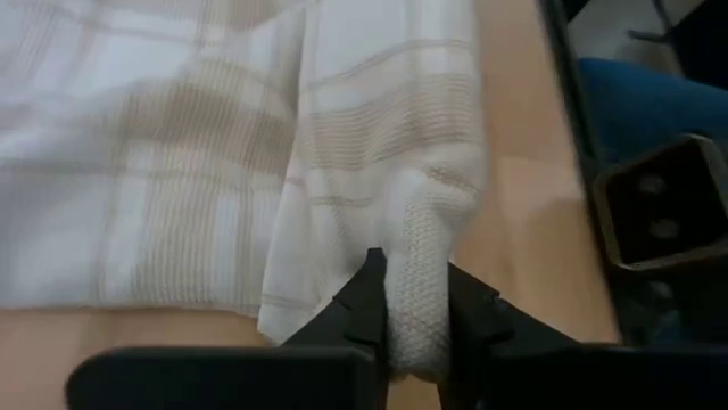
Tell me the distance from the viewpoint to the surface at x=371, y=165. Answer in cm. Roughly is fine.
approximately 11 cm
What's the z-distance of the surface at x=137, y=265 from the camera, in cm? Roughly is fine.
approximately 11 cm
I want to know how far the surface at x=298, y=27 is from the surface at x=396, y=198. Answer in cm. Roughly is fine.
approximately 9 cm
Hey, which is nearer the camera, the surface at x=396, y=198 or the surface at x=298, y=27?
the surface at x=396, y=198
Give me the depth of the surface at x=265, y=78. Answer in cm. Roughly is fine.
approximately 14 cm
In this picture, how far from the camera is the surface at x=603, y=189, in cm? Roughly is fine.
approximately 15 cm
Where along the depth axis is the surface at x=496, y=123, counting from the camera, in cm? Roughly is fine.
approximately 17 cm
